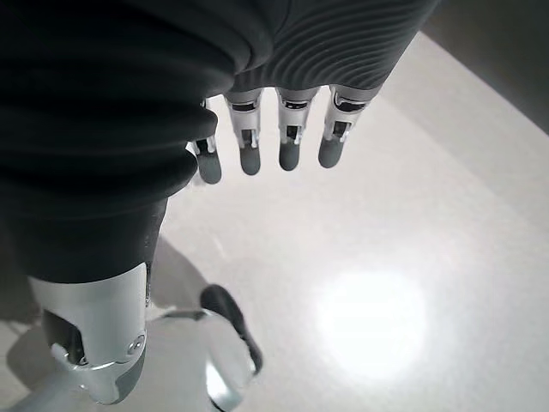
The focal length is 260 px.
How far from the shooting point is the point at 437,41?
1.996 ft

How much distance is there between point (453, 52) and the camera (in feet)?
2.00
